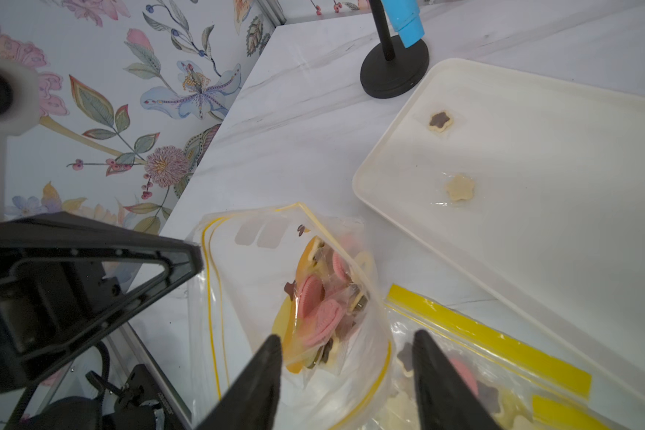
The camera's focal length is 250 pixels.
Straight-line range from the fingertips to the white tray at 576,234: 26cm.
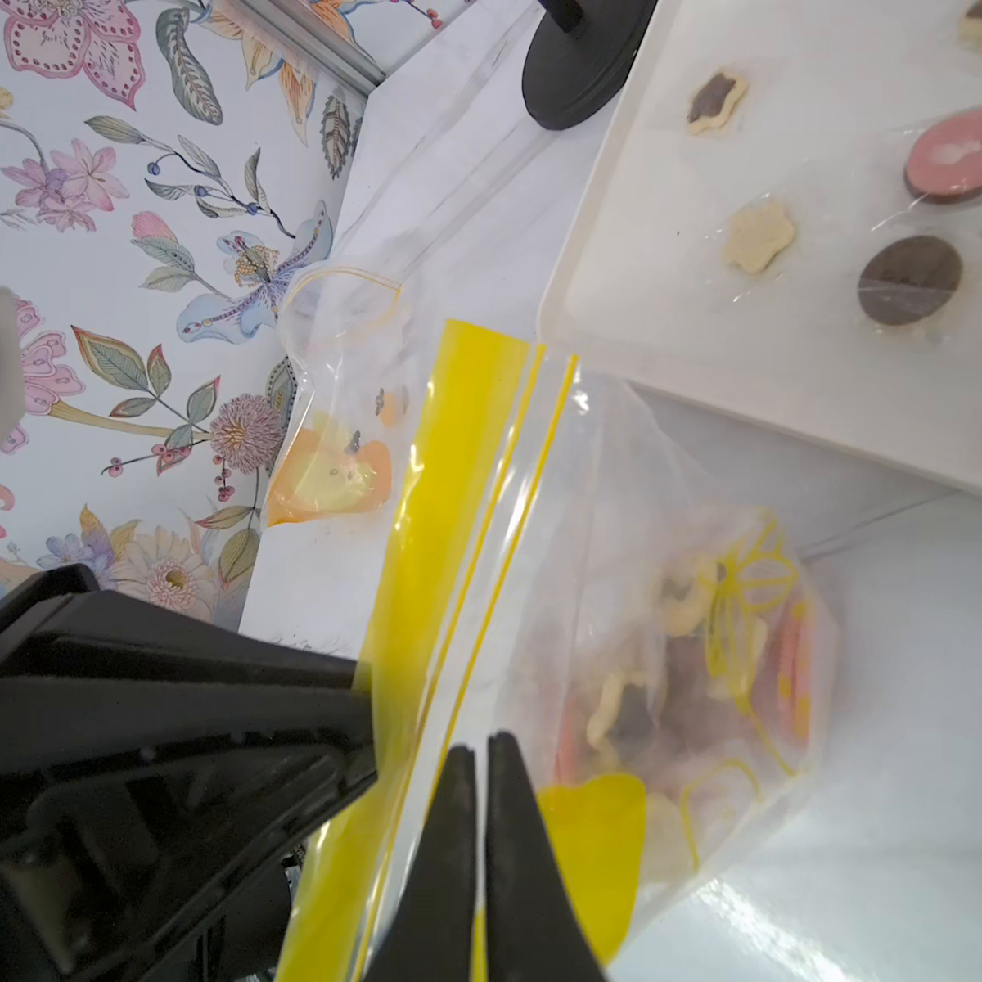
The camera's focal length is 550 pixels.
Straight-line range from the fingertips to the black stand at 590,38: 41cm.
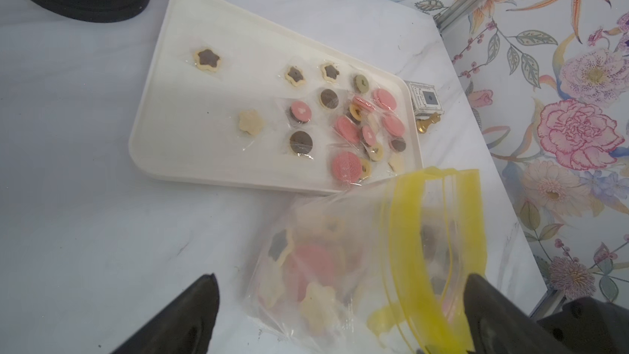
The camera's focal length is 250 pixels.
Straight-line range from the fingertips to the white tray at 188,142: 24cm.
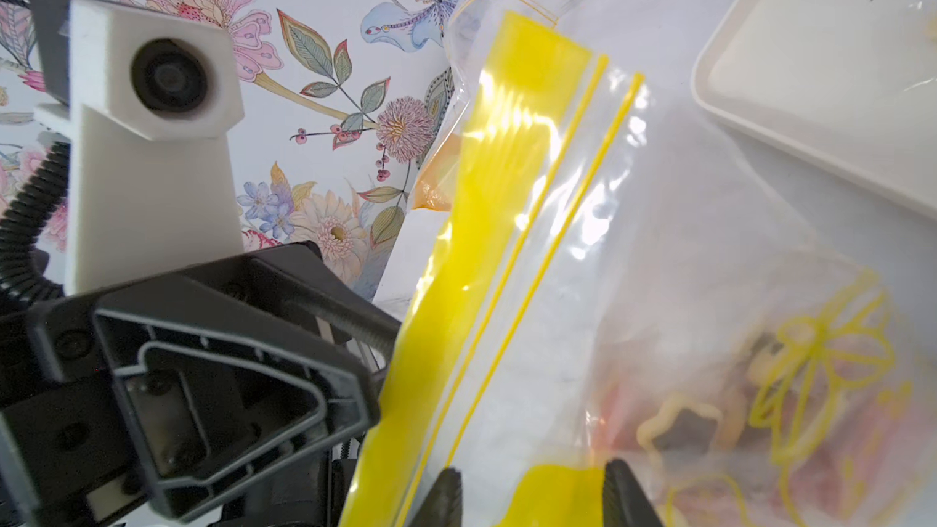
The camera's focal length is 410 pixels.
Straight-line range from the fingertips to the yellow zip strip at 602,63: 9cm.
